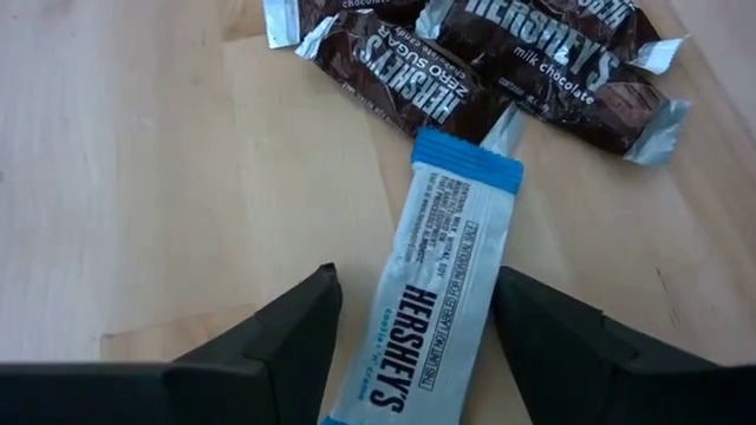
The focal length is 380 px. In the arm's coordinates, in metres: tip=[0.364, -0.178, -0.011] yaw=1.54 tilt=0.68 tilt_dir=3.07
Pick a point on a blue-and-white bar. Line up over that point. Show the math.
Blue-and-white bar: at (440, 283)
Going straight down, the gripper lands at: (416, 282)
Error right in the picture: about 0.005 m
Error up in the picture: about -0.002 m
Picture right, in the arm's axes = (cos(yaw), sin(yaw)) = (cos(1.54), sin(1.54)) = (0.031, 1.000)
Picture up, in the arm's axes = (-sin(yaw), cos(yaw)) = (-1.000, 0.031)
Move = error right * picture right + error up * picture up = 0.005 * (0.031, 1.000) + (-0.002) * (-1.000, 0.031) = (0.002, 0.005) m
Goal = tip + move = (0.364, -0.178) + (0.002, 0.005) = (0.366, -0.173) m
Distance to move = sqrt(0.002^2 + 0.005^2) = 0.005 m
Lined up before the move (within 0.02 m)? 0.005 < 0.02, so yes
